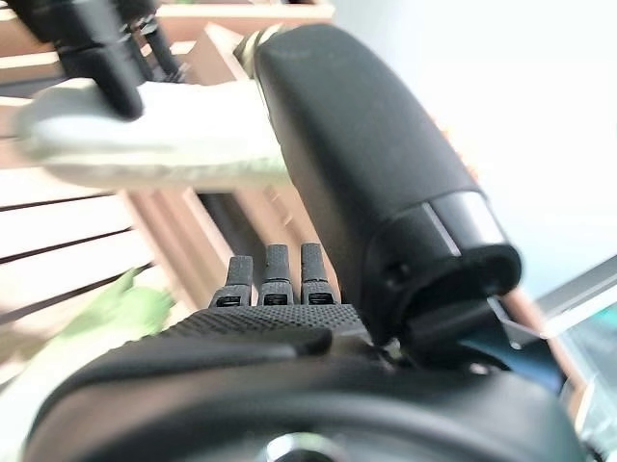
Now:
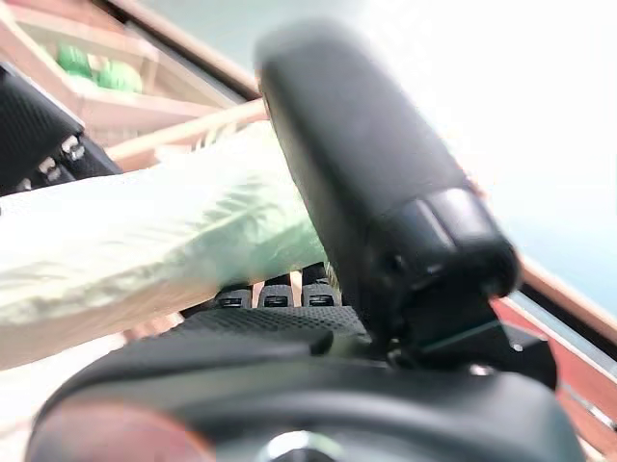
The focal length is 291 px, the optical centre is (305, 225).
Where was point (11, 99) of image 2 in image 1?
out of view
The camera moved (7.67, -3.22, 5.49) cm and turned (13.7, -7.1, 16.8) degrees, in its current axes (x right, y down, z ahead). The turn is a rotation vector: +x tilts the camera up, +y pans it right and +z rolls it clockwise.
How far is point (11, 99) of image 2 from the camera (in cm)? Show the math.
Match in image 1: out of view, so can't triangulate
Depth by eye: about 15.9 cm
